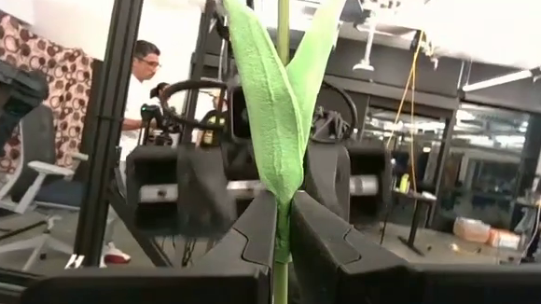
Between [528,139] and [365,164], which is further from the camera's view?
[528,139]

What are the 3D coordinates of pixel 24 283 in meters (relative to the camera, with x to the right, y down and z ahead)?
(-0.445, 0.239, 0.527)

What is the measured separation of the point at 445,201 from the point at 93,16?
541.6 centimetres

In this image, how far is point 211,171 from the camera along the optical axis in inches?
7.54

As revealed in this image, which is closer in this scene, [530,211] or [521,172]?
[530,211]

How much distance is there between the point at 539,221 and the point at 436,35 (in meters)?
2.563

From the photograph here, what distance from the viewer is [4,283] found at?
0.519 metres

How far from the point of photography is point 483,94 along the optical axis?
460.3cm

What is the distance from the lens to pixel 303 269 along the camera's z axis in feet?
0.282

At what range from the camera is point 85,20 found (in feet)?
10.726

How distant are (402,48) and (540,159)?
8.477 ft

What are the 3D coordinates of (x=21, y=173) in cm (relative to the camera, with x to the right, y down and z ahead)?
(-166.2, 14.7, 195.0)

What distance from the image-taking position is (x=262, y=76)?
0.349 ft

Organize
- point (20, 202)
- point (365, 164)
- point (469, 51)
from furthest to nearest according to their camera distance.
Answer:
1. point (469, 51)
2. point (20, 202)
3. point (365, 164)

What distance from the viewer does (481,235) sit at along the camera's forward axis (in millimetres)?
4670

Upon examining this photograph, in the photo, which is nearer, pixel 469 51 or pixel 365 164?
pixel 365 164

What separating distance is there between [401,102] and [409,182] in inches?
47.38

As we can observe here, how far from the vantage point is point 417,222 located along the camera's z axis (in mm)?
4267

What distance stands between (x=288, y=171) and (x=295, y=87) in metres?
0.032

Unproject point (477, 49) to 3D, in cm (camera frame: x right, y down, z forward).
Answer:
(280.8, -138.9, 421.4)

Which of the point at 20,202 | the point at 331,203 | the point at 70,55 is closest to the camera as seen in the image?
the point at 331,203

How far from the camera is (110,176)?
1.623 ft

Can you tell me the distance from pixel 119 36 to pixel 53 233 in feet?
7.703
